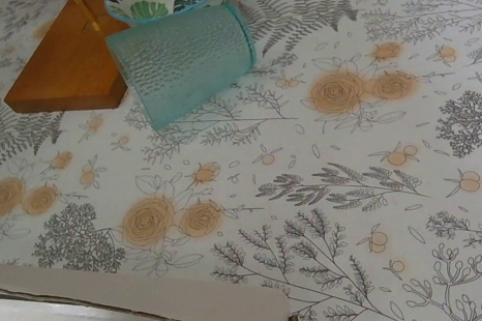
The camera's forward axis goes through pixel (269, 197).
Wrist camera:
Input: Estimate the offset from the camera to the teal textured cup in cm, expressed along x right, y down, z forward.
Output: -6.5, -9.7, 28.7
